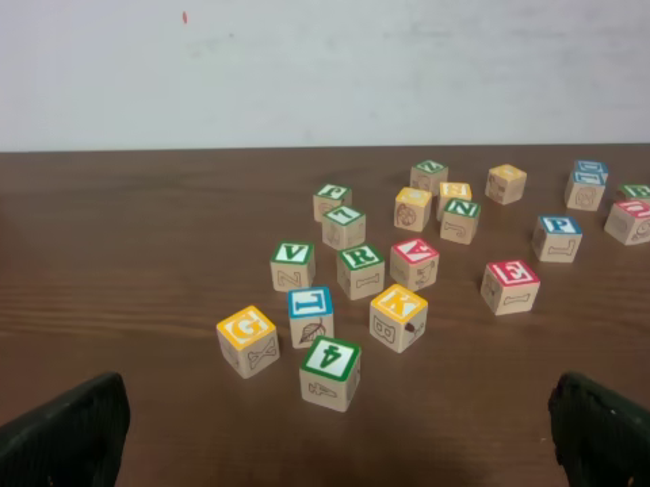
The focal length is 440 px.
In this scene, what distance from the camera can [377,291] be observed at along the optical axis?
359mm

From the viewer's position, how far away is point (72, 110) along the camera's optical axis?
605 mm

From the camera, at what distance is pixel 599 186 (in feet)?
1.432

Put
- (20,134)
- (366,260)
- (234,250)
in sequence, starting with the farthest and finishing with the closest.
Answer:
(20,134) → (234,250) → (366,260)

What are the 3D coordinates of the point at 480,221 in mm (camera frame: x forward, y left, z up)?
(445, -158, 23)

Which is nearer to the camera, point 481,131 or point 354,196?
point 354,196

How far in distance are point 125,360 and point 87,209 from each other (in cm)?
25.3

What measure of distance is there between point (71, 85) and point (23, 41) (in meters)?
0.069

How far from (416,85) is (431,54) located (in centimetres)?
4.1

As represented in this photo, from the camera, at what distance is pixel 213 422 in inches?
10.60

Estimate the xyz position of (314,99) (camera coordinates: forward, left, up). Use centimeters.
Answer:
(58.2, 1.3, 19.1)

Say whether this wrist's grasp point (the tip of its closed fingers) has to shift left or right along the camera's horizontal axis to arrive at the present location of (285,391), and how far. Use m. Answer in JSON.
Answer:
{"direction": "left", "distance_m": 0.027}

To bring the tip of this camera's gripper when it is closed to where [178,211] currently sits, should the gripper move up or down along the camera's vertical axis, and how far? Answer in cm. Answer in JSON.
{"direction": "up", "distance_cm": 6.8}

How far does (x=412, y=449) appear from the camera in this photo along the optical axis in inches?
9.81

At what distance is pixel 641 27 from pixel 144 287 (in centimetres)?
62.7

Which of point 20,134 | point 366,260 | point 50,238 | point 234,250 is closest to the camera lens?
point 366,260

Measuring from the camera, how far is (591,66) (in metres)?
0.543

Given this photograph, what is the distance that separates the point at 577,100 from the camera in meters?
0.567

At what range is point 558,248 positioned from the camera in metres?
0.377

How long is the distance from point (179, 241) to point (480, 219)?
303mm

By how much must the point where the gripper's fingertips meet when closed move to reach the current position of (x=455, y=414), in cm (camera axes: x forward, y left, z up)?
(17.2, -7.9, -7.1)

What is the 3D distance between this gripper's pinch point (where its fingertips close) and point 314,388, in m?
0.182

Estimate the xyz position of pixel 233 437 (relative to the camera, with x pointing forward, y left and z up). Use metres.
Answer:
(0.260, 0.054, -0.115)

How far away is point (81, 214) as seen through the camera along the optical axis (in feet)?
1.589

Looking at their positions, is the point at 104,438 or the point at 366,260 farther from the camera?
the point at 366,260

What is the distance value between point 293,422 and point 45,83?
1.876ft

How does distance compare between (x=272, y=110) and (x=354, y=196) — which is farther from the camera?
(x=272, y=110)
